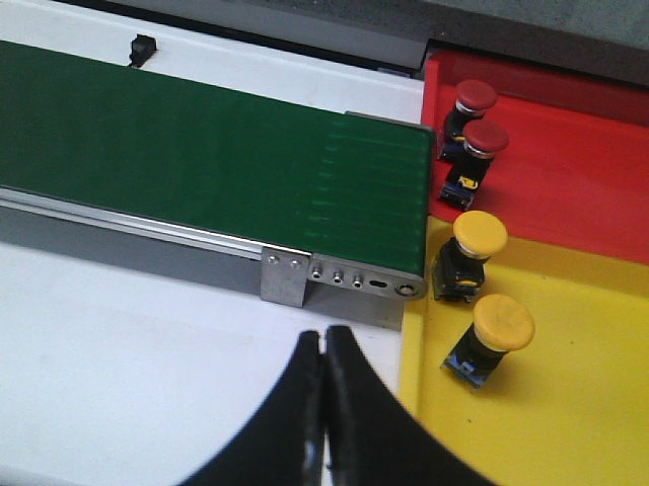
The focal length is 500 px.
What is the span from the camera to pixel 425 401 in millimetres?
346

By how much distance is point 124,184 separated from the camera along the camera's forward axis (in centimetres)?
34.8

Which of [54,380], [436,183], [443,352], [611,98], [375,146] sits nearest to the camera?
[54,380]

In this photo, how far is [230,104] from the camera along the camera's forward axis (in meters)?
0.410

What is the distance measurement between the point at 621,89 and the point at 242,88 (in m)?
0.404

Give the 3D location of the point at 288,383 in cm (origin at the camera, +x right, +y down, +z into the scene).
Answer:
(-0.6, 2.7, 8.8)

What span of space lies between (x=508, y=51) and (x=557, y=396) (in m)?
0.349

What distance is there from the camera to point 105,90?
1.321 feet

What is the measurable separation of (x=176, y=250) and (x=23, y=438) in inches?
6.31

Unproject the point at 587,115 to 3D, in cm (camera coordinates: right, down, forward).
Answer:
(29.7, -12.9, 56.3)

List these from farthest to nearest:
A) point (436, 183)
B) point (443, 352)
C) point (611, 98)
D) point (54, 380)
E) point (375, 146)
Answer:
1. point (611, 98)
2. point (436, 183)
3. point (375, 146)
4. point (443, 352)
5. point (54, 380)

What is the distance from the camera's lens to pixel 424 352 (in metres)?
0.368

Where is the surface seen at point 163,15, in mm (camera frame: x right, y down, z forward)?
(-185, -254, 592)

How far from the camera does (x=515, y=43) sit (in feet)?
1.692

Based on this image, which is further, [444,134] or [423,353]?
[444,134]

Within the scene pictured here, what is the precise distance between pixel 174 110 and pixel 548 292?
1.099 ft

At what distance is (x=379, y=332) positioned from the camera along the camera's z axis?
37.9 cm

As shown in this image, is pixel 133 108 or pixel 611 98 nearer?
pixel 133 108

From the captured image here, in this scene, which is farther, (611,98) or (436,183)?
(611,98)

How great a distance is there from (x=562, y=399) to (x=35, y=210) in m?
0.389

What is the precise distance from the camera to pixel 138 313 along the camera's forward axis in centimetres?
36.6

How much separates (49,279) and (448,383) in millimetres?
303

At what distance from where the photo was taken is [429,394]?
34.9 cm
